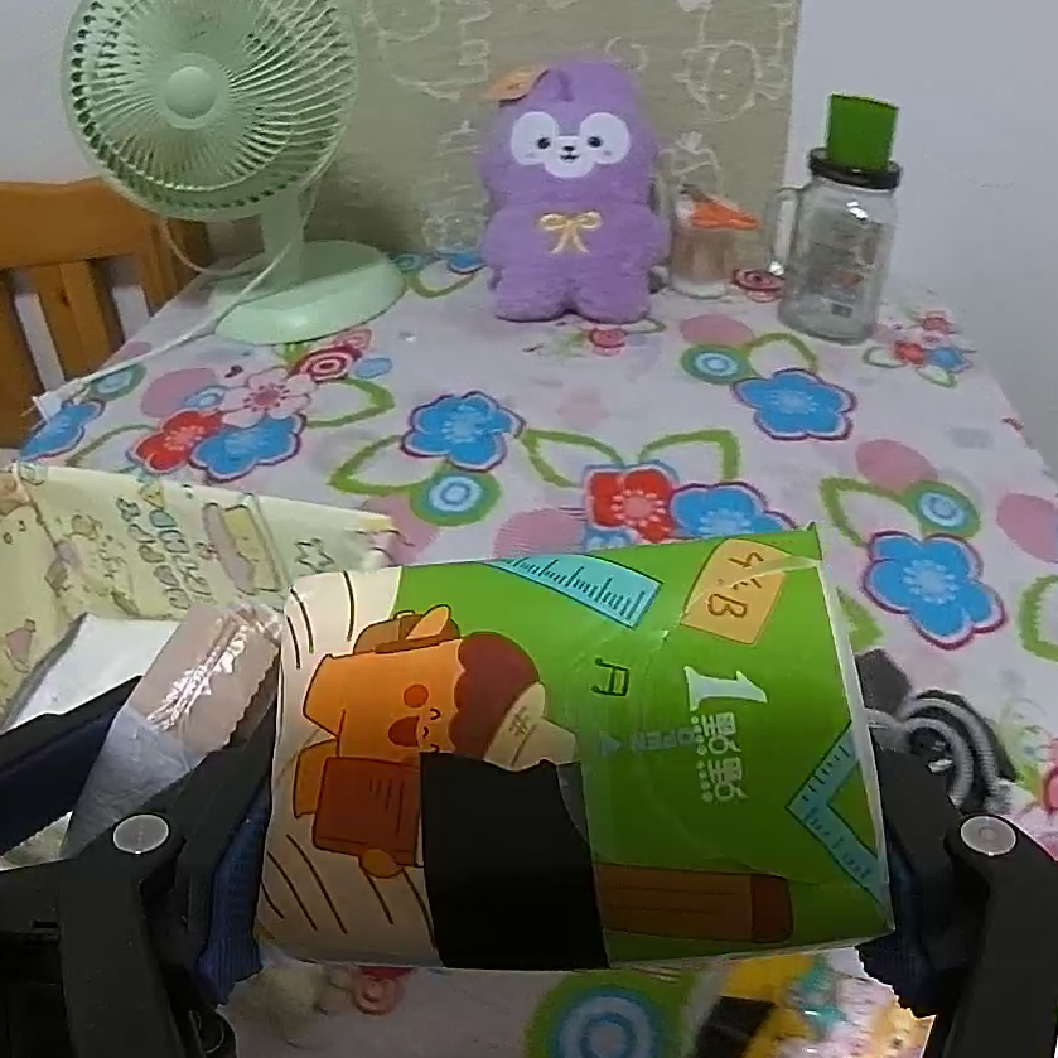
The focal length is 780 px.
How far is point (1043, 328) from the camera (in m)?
0.691
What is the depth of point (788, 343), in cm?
56.8
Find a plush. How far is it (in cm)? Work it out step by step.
Position in the image: (566, 164)
Endpoints: (486, 194), (650, 189)
Apparent size = √((650 − 486)² + (194 − 189)²) = 164 px
Physical size ≈ 12.7 cm
Depth = focal length × physical size / apparent size = 780 × 12.7 / 164 = 60.4 cm
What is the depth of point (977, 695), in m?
0.312
